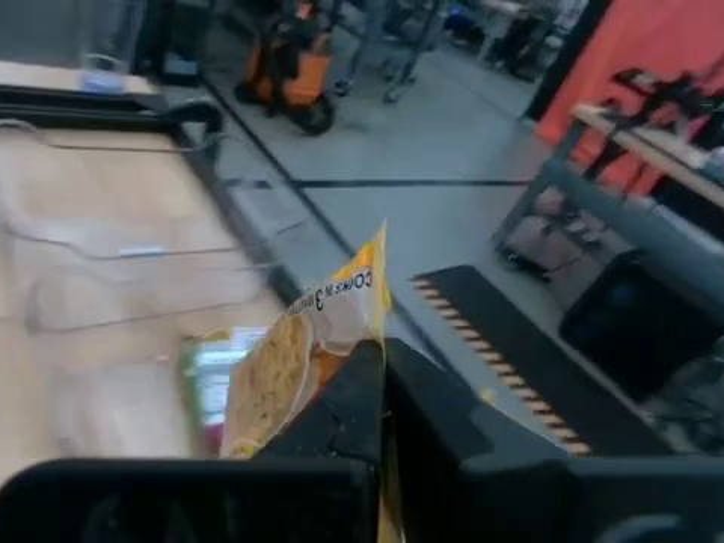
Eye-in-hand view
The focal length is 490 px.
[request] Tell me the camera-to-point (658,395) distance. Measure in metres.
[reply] 2.17
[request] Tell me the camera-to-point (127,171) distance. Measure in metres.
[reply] 0.59
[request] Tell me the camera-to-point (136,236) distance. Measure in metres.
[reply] 0.51
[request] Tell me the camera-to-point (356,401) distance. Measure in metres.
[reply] 0.07
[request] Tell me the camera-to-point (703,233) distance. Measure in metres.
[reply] 2.37
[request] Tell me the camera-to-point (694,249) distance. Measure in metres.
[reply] 2.19
